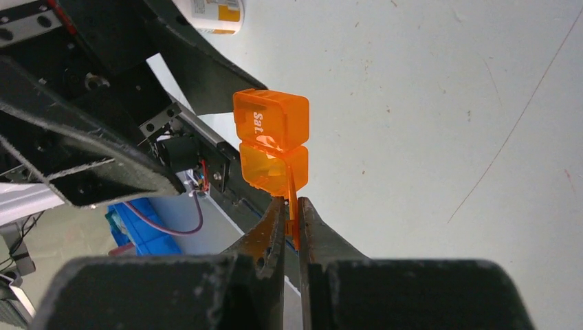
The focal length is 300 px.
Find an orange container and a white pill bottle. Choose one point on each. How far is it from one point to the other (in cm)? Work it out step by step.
Orange container: pixel (272, 113), depth ≈ 14.9 cm
White pill bottle: pixel (213, 16), depth ≈ 34.9 cm
Gap in the image plane ≈ 17.3 cm
Depth gap = 34.9 − 14.9 = 20.0 cm
Distance = √(gap in the image plane² + depth gap²) = √(17.3² + 20.0²) = 26.4 cm
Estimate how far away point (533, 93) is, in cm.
19.3
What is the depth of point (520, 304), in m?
0.03
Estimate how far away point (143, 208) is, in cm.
84.1
